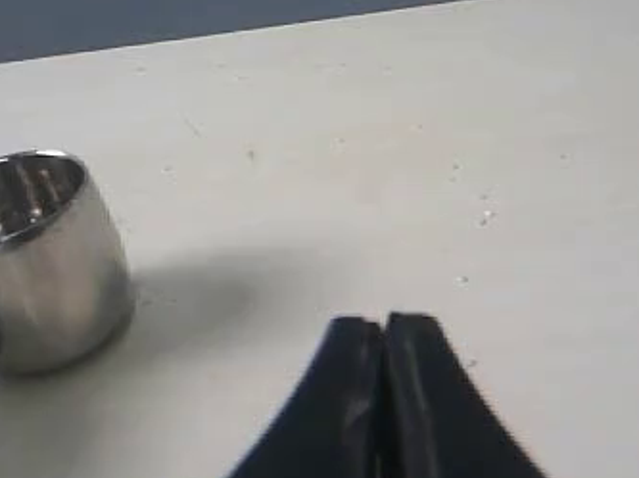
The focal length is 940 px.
The distance separating the small steel cup from the fingertips is 28.5cm.
